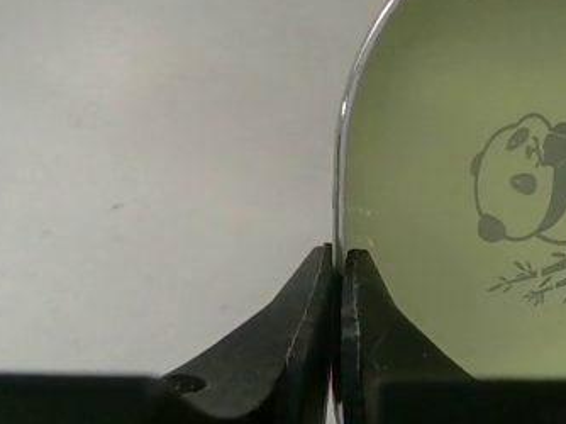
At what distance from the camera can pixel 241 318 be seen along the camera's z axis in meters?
0.31

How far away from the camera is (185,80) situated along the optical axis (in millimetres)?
325

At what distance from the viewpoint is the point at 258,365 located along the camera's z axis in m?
0.08

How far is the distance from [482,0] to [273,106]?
0.17 metres

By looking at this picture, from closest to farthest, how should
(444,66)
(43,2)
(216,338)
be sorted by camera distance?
1. (444,66)
2. (216,338)
3. (43,2)

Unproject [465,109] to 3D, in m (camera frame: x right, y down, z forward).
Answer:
(0.047, -0.026, 0.166)

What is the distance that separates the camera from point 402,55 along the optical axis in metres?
0.16

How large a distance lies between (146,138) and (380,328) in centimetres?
25.1

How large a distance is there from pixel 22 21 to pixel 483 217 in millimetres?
270

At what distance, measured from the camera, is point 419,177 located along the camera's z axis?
167 millimetres

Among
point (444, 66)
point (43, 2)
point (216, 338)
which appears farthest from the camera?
point (43, 2)

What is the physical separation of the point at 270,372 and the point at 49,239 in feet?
0.92

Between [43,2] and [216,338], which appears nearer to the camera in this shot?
[216,338]

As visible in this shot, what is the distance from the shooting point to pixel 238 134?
317 millimetres

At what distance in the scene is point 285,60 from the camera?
0.31 m

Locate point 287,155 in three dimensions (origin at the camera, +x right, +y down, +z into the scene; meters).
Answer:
(0.003, -0.026, 0.311)

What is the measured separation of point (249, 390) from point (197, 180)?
0.829ft

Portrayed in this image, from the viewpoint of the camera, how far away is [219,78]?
0.32 meters

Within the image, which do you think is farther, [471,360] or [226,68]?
[226,68]

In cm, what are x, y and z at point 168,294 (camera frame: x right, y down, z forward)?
(-5.3, 3.8, 32.1)

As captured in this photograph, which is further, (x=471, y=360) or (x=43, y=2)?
(x=43, y=2)

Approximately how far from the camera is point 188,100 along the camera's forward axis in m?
0.32

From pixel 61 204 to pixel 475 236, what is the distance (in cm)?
22.8
